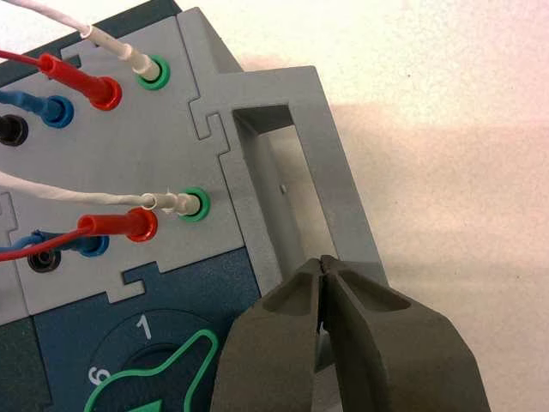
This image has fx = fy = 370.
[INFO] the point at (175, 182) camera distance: 5.7 in
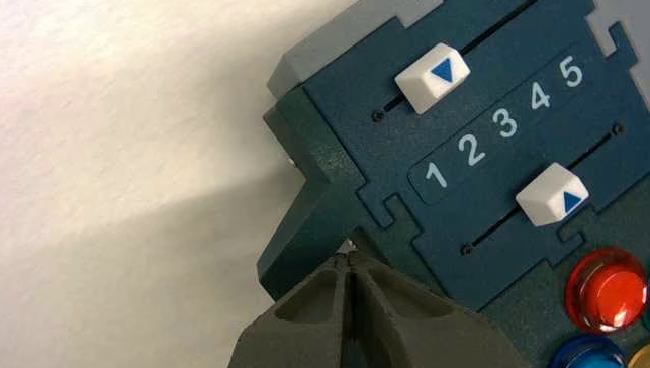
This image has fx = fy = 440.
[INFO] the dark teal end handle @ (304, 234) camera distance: 5.4 in
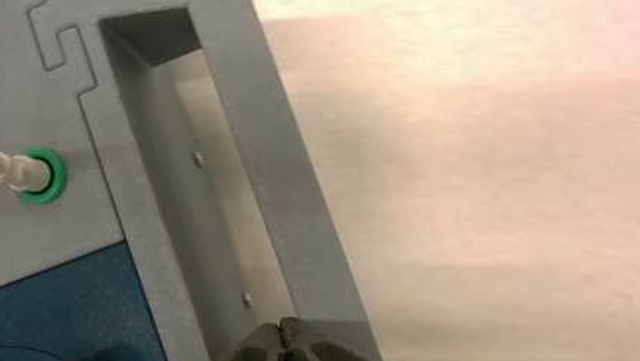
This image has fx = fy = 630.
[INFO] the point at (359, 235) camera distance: 8.8 in
